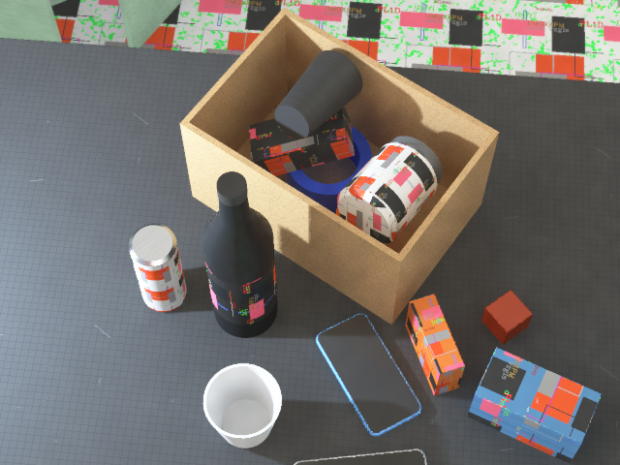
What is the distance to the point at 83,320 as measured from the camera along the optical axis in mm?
1492

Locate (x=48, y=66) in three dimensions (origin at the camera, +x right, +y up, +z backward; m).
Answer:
(-0.345, 0.220, -1.659)

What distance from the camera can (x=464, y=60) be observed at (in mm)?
2625

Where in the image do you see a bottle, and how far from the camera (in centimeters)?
[240,262], 130.9 centimeters

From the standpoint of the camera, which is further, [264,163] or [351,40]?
[351,40]

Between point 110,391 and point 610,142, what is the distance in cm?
70.1

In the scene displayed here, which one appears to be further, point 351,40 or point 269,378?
point 351,40

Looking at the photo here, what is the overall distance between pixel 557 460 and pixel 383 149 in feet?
1.323

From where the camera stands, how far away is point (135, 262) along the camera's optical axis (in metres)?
1.390

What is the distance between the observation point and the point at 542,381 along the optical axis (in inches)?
54.23

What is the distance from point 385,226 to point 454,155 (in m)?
0.159

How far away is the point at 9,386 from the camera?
1.454 metres

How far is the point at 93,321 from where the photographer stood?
4.893 ft

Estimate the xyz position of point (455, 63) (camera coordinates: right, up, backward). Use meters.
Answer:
(0.305, 0.353, -2.622)

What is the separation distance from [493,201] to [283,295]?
0.292 meters

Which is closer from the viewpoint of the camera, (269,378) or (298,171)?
(269,378)

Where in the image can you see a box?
(302, 151)

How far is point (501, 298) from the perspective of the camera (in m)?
1.461

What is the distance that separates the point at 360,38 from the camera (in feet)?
8.699
